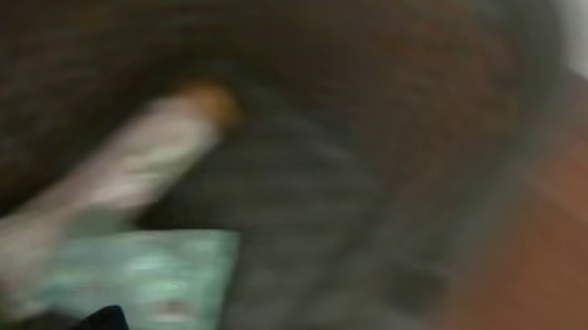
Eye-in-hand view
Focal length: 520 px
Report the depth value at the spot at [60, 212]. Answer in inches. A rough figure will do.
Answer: Its depth is about 16 inches.
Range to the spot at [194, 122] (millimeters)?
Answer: It's 434 millimeters away.
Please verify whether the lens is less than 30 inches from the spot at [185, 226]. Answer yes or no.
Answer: Yes.
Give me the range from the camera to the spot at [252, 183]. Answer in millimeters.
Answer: Close to 448 millimeters.
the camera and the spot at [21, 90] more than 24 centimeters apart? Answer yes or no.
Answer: Yes.
